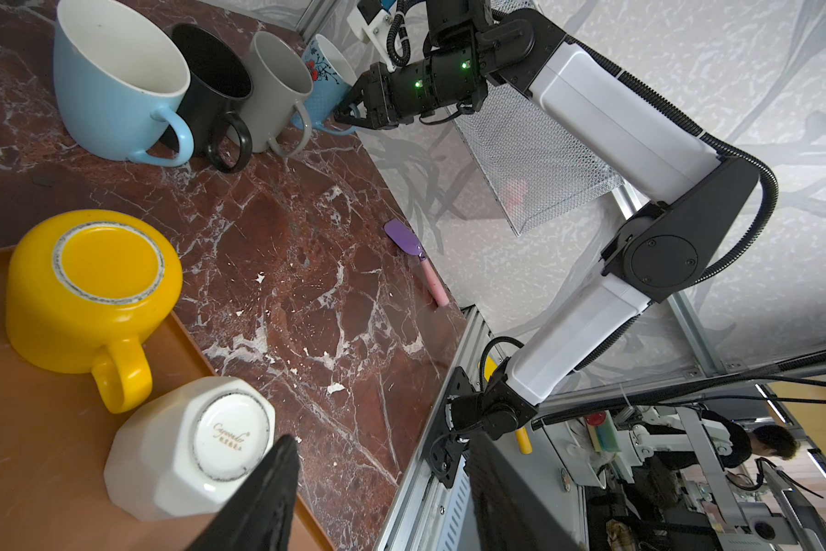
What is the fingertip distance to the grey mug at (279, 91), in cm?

Approx. 38.9 cm.

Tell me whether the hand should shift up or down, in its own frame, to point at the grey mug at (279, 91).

Up.

